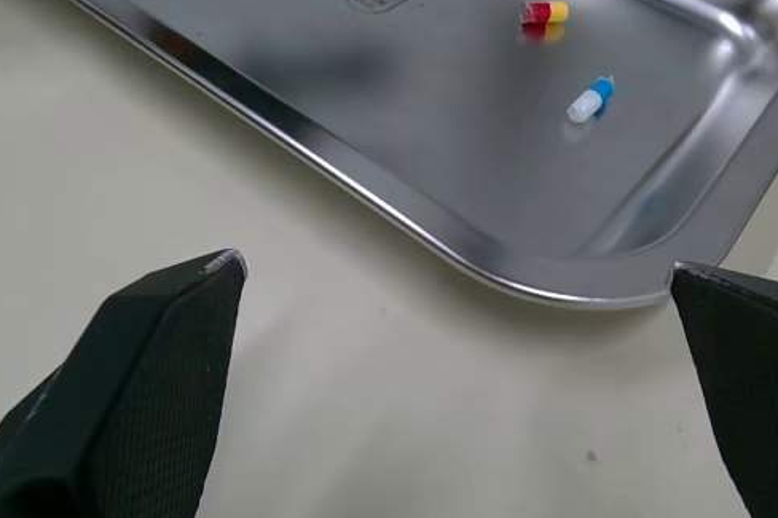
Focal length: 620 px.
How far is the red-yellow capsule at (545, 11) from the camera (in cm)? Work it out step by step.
Physical size ≈ 1.9 cm
Edges: (522, 11), (568, 11)
Apparent size = 568 - 522 = 46 px
Depth = focal length · physical size / apparent size = 620 · 1.9 / 46 = 25.6 cm
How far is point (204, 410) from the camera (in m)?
0.08
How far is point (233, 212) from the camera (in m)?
0.17
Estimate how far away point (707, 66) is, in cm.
24.4
